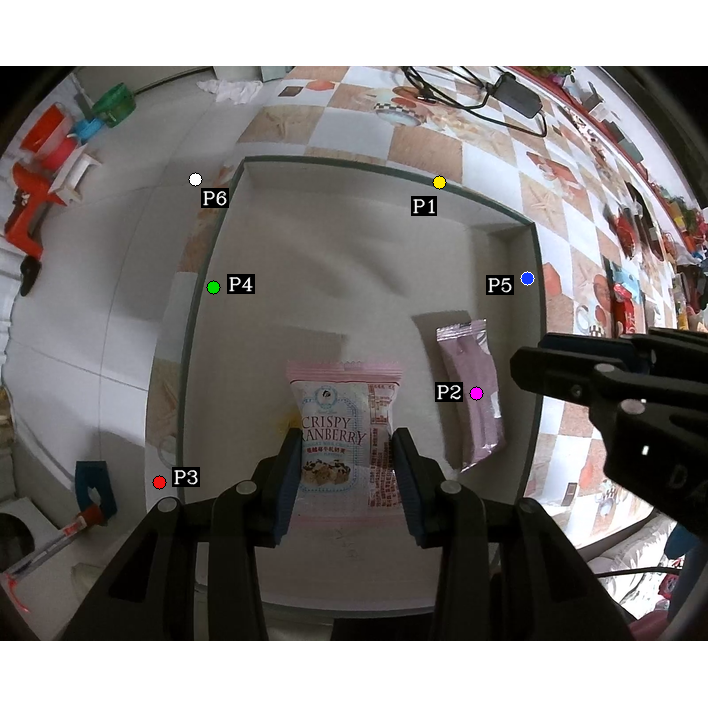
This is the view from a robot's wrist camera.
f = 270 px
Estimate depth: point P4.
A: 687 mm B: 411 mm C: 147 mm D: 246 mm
C
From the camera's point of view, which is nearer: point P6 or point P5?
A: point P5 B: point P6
A
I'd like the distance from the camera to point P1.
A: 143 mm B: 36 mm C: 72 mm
A
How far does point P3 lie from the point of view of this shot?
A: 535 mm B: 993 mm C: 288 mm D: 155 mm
D
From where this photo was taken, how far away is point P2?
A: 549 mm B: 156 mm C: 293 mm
B
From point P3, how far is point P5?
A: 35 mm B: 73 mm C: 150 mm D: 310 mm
D
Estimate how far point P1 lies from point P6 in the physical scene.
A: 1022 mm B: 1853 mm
A
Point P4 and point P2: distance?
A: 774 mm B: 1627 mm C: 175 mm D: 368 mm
C
